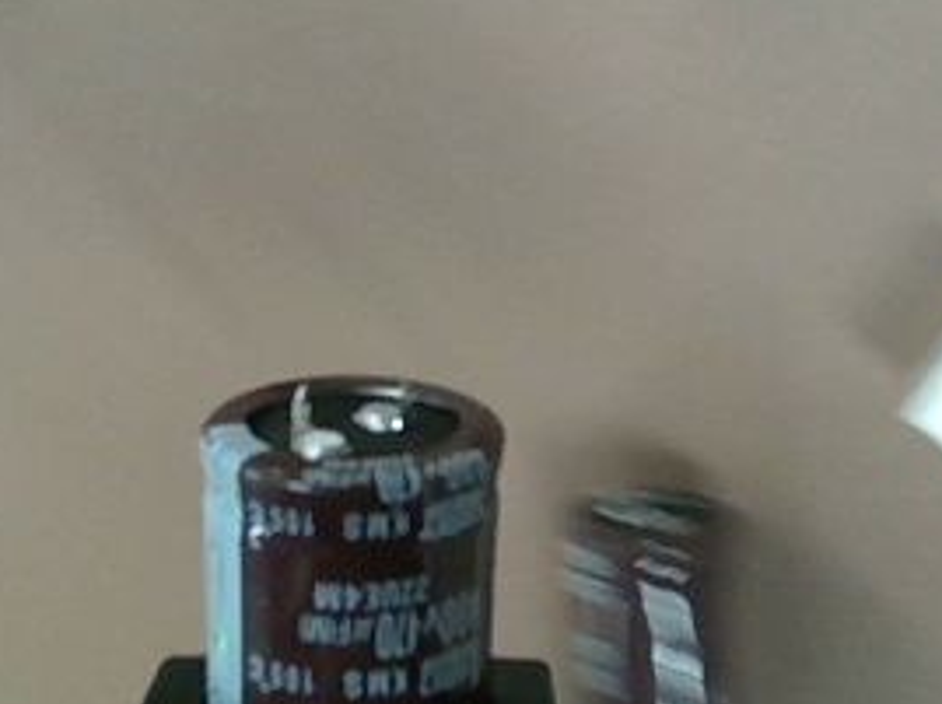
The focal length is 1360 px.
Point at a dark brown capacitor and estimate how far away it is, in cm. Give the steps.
Location: (355, 625)
Edge pixels: (208, 639), (492, 639)
Apparent size = 492 - 208 = 284 px
Real size ≈ 2.9 cm
Depth = focal length · real size / apparent size = 1360 · 2.9 / 284 = 13.9 cm
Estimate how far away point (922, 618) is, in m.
0.244
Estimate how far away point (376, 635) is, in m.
0.131
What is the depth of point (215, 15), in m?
0.274
